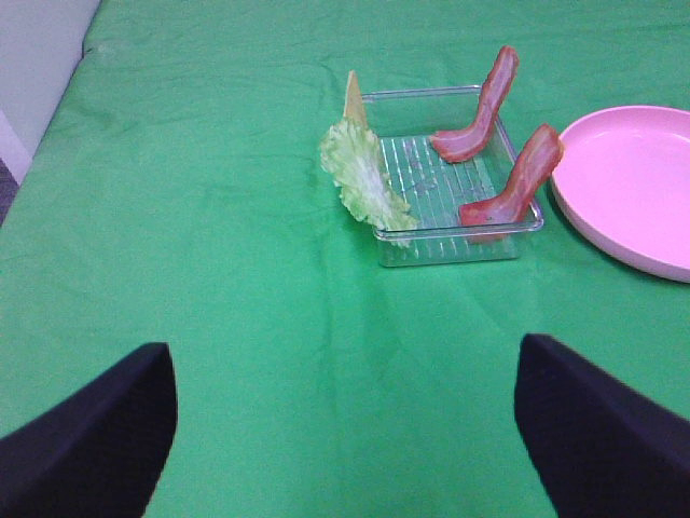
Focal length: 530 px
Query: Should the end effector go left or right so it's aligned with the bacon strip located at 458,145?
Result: right
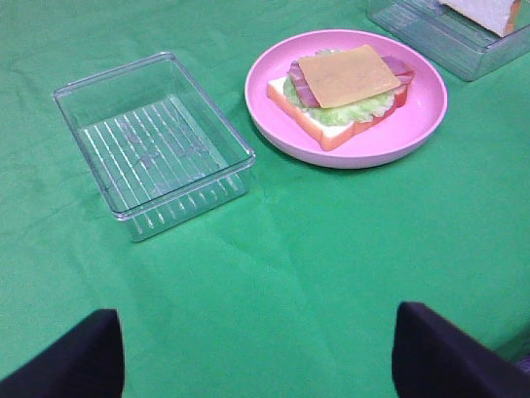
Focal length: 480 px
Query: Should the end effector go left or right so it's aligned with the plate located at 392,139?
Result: right
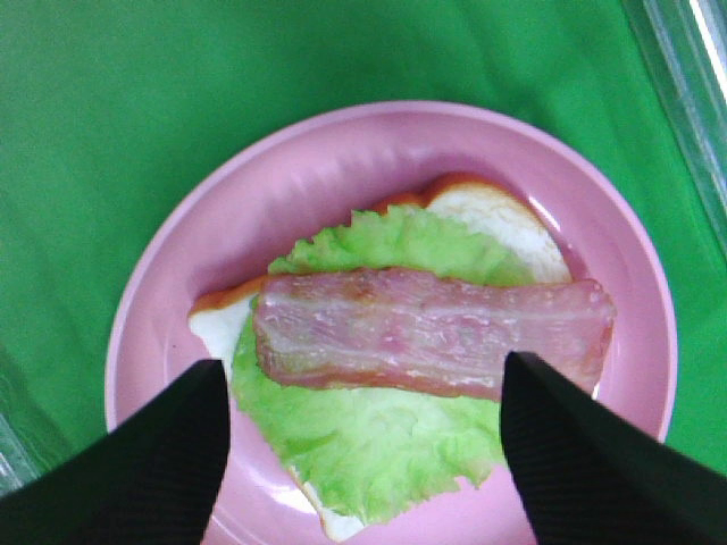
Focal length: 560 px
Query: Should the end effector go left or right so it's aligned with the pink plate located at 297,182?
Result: left
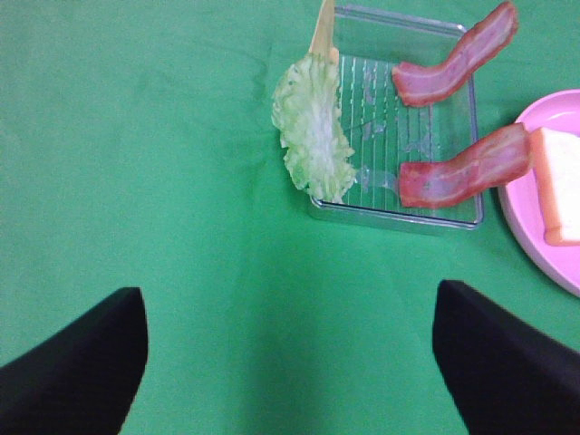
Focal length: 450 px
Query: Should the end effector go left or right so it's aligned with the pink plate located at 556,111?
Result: right
